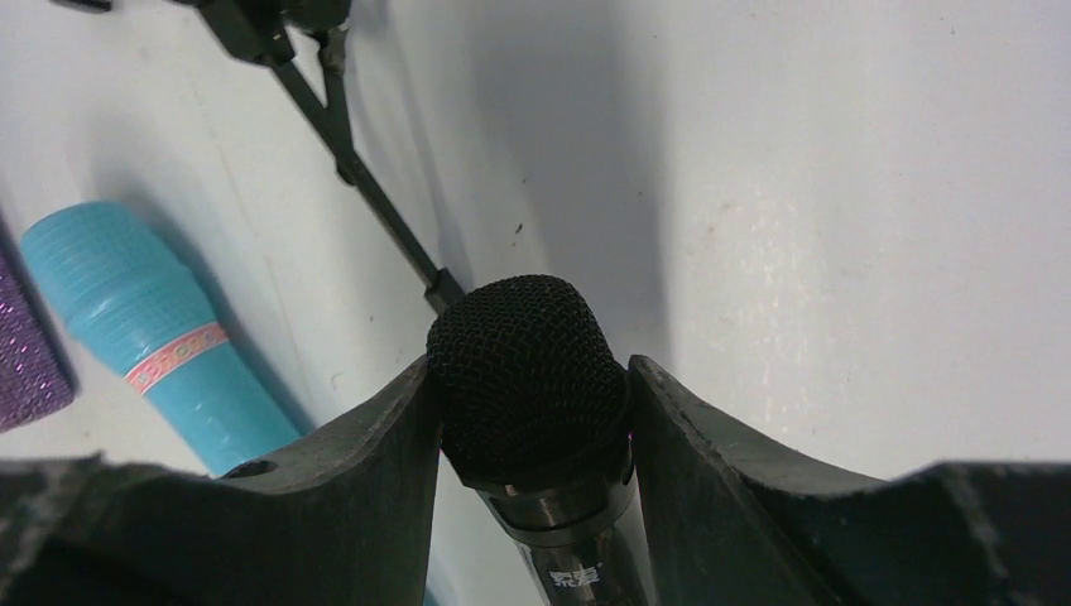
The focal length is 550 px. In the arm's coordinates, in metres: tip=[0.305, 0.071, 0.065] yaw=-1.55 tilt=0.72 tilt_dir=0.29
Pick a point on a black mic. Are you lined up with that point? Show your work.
Black mic: at (526, 373)
Going straight down, the gripper lands at: (538, 367)
Error right in the image ≈ 0.002 m
Error up in the image ≈ 0.007 m
Image right, in the arm's axes = (cos(yaw), sin(yaw)) = (cos(-1.55), sin(-1.55)) = (0.021, -1.000)
Image up, in the arm's axes = (-sin(yaw), cos(yaw)) = (1.000, 0.021)
Move = error right × image right + error up × image up = 0.002 × (0.021, -1.000) + 0.007 × (1.000, 0.021) = (0.007, -0.002) m
New position = tip + move = (0.305, 0.071) + (0.007, -0.002) = (0.312, 0.069) m
Length of the move = √(0.007² + (-0.002)²) = 0.007 m
Lined up (within 0.02 m)? 0.007 < 0.02, so yes
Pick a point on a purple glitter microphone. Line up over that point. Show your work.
Purple glitter microphone: at (34, 385)
Going straight down, the gripper lands at: (538, 367)
Error right in the image ≈ -0.241 m
Error up in the image ≈ -0.035 m
Image right, in the arm's axes = (cos(yaw), sin(yaw)) = (cos(-1.55), sin(-1.55)) = (0.021, -1.000)
Image up, in the arm's axes = (-sin(yaw), cos(yaw)) = (1.000, 0.021)
Move = error right × image right + error up × image up = -0.241 × (0.021, -1.000) + (-0.035) × (1.000, 0.021) = (-0.040, 0.240) m
New position = tip + move = (0.305, 0.071) + (-0.040, 0.240) = (0.265, 0.311) m
Length of the move = √((-0.040)² + 0.240²) = 0.243 m
Lined up before moving (within 0.02 m)? 0.243 ≥ 0.02, so no
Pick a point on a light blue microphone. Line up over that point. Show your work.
Light blue microphone: at (120, 289)
Going straight down, the gripper lands at: (538, 367)
Error right in the image ≈ -0.159 m
Error up in the image ≈ 0.014 m
Image right, in the arm's axes = (cos(yaw), sin(yaw)) = (cos(-1.55), sin(-1.55)) = (0.021, -1.000)
Image up, in the arm's axes = (-sin(yaw), cos(yaw)) = (1.000, 0.021)
Move = error right × image right + error up × image up = -0.159 × (0.021, -1.000) + 0.014 × (1.000, 0.021) = (0.011, 0.159) m
New position = tip + move = (0.305, 0.071) + (0.011, 0.159) = (0.316, 0.230) m
Length of the move = √(0.011² + 0.159²) = 0.159 m
Lined up before moving (within 0.02 m)? 0.159 ≥ 0.02, so no
